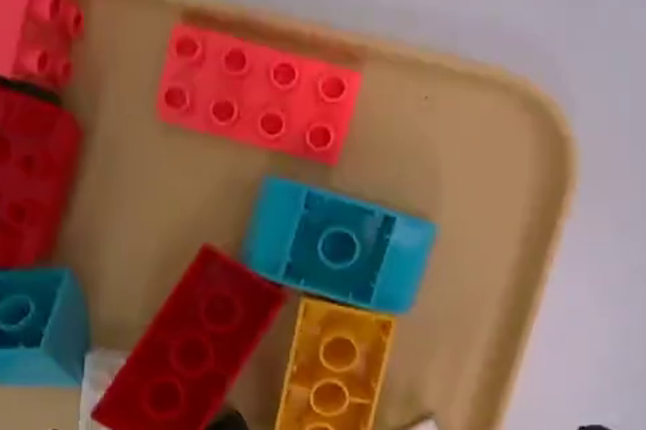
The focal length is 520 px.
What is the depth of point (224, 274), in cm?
16.9
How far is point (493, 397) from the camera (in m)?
0.197
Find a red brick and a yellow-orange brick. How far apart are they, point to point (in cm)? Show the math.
Red brick: at (260, 93), depth ≈ 17.4 cm
Yellow-orange brick: at (332, 394), depth ≈ 17.9 cm
Offset in the image plane ≈ 10.5 cm
Depth offset = 17.9 − 17.4 = 0.5 cm
Straight-line distance = √(offset in the image plane² + depth offset²) = √(10.5² + 0.5²) = 10.5 cm
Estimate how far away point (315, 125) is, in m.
0.173
